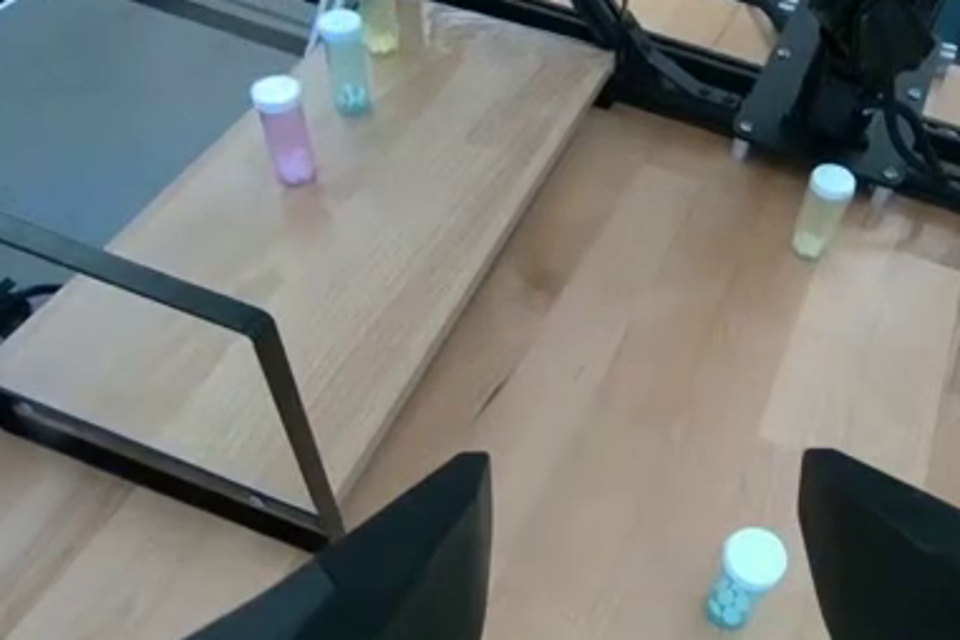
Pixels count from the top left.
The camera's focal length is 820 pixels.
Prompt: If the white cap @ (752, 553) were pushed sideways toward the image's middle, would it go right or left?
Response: Left.

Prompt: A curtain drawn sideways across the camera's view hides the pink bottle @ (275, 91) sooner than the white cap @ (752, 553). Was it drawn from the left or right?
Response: Left.

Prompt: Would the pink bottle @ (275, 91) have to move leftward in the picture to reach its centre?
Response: No.

